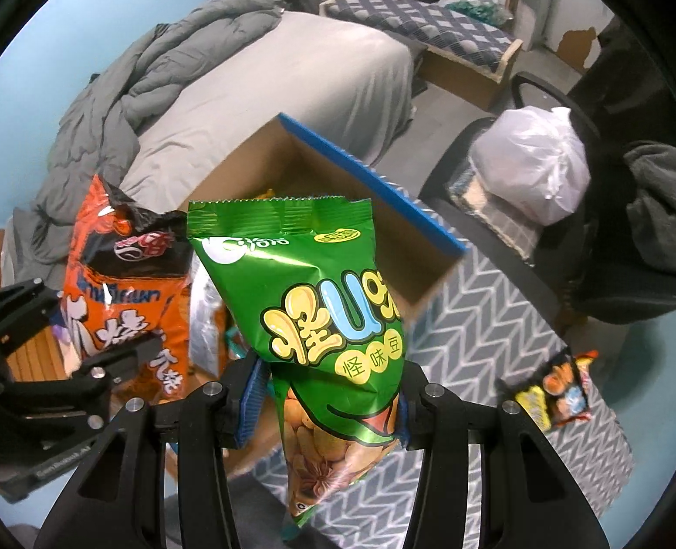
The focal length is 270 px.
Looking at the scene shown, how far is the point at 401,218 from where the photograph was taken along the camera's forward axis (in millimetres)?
216

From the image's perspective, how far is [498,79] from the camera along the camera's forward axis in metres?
0.839

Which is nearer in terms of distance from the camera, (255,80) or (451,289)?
(451,289)

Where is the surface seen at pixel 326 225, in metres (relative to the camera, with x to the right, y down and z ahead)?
(-0.004, -0.017, 0.096)

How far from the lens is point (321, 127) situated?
761 millimetres

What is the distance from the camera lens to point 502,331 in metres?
0.258

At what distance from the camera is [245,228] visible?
3.31 inches

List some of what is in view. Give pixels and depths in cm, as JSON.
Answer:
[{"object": "grey chevron cloth", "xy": [486, 338], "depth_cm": 26.0}, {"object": "orange bag", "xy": [125, 294], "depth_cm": 9.8}, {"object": "green bean snack bag", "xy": [316, 320], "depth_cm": 7.7}, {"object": "white plastic bag", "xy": [535, 163], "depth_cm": 36.3}]

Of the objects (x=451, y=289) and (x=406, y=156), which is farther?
(x=406, y=156)

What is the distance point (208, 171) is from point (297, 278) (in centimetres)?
76.1

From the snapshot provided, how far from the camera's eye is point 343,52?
721mm

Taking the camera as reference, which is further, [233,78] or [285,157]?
[233,78]

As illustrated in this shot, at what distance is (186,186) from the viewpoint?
2.231ft

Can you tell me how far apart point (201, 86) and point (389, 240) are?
1086mm

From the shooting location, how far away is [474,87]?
0.999 metres

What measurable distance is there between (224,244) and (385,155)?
3.838 feet

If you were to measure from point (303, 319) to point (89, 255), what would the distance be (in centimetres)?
9.8

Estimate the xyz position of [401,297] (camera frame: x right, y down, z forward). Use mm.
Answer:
(67, 24, 279)
